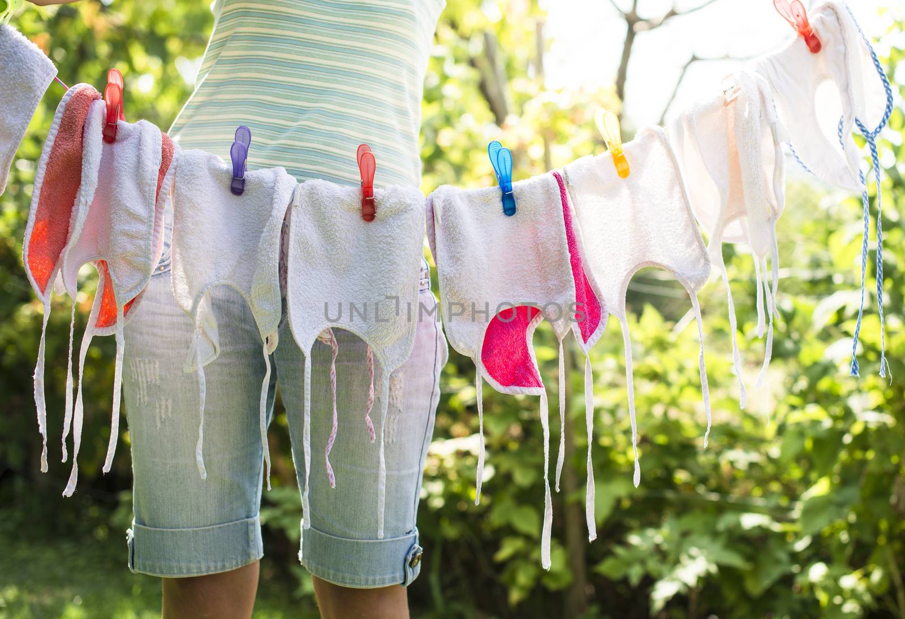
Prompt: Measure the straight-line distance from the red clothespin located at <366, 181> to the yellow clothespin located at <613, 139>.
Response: ~0.27 metres

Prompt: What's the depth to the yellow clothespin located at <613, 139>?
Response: ~1.33 metres

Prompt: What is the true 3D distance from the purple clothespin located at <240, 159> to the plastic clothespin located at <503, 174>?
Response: ~0.28 metres

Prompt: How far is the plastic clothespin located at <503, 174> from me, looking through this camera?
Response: ~1.33 metres

